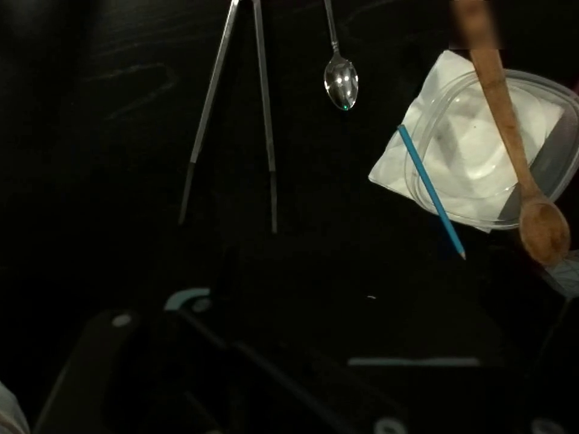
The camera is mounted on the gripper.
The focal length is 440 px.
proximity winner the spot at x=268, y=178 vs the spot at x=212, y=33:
the spot at x=212, y=33
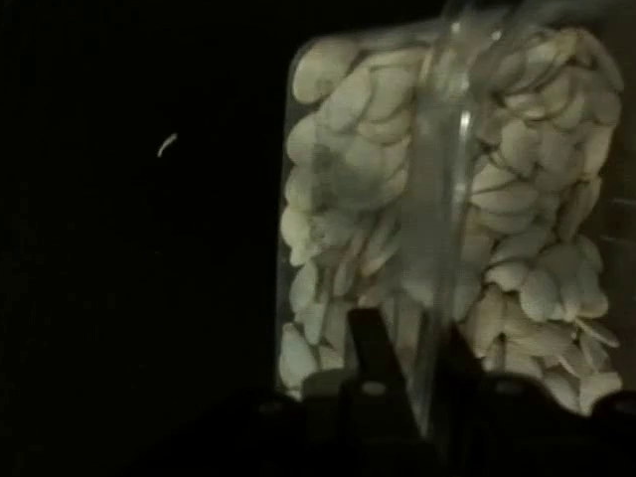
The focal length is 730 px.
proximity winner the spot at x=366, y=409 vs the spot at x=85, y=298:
the spot at x=366, y=409
